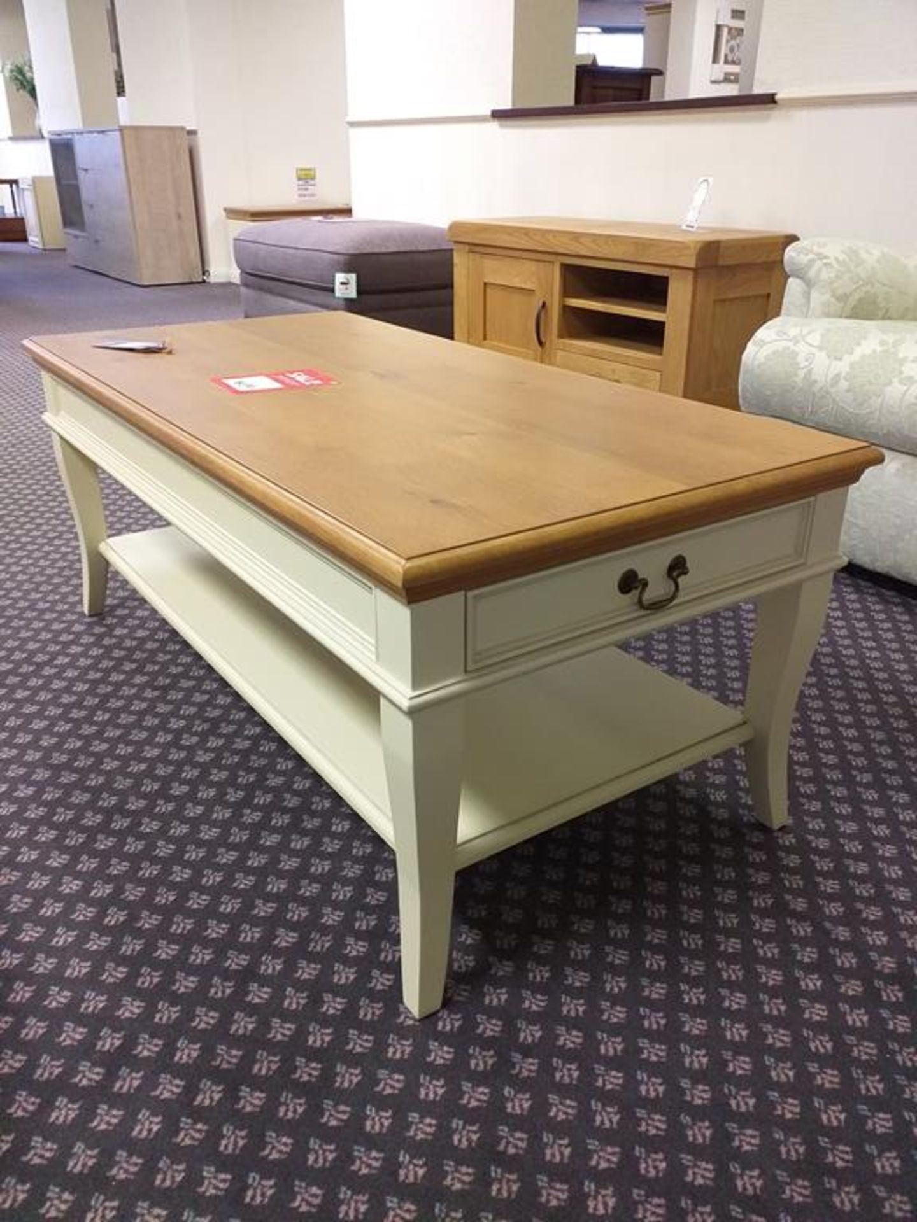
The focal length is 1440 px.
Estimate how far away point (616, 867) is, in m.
1.89
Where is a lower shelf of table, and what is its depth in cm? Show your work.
Location: (507, 722)
Edge pixels: (107, 556), (742, 742)
Apparent span = sqrt((742 - 107)^2 + (742 - 556)^2) = 662 px
Real span: about 87.3 cm
Distance from the camera = focal length * real span / apparent span = 1440 * 87.3 / 662 = 189.9 cm
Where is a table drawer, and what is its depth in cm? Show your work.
Location: (600, 577)
Edge pixels: (466, 636), (809, 526)
Apparent span = sqrt((809 - 466)^2 + (636 - 526)^2) = 360 px
Real span: about 39.2 cm
Distance from the camera = focal length * real span / apparent span = 1440 * 39.2 / 360 = 156.8 cm
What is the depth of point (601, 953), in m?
1.75
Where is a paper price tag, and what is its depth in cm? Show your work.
Location: (275, 382)
Edge pixels: (212, 382), (335, 378)
Apparent span = sqrt((335 - 212)^2 + (382 - 378)^2) = 123 px
Real span: about 17.9 cm
Distance from the camera = focal length * real span / apparent span = 1440 * 17.9 / 123 = 209.6 cm
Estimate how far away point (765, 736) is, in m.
1.91
